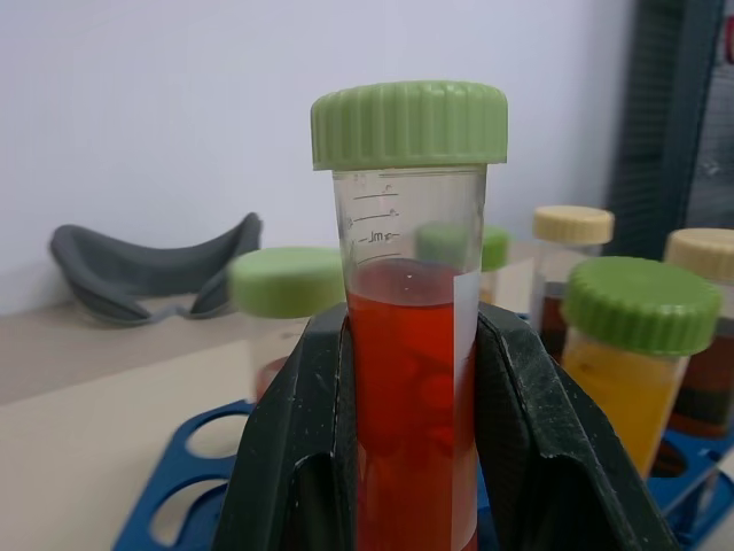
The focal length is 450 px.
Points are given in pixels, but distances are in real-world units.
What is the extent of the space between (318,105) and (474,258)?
0.115ft

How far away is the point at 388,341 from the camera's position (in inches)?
2.96

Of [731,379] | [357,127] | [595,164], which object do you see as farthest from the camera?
[595,164]

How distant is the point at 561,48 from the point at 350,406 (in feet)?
2.986

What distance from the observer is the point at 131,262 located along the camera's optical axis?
1.439 feet

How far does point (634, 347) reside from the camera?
0.111 metres

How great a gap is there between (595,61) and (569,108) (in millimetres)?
112

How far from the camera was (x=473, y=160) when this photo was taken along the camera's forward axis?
67mm

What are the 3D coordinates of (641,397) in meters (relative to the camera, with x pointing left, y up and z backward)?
(-0.074, -0.032, -0.119)

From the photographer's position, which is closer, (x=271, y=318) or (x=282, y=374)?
(x=282, y=374)

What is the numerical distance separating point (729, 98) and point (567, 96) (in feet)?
1.189

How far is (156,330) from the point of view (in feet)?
1.265

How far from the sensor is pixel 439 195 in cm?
7.0

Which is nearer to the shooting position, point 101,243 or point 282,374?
point 282,374

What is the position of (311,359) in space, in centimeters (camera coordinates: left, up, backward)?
(0.8, -1.3, -7.2)

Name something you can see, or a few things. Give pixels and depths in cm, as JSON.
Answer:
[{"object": "red tube", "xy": [411, 379], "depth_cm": 7.6}]

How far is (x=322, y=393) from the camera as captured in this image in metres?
0.065

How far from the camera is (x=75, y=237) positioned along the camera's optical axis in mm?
399
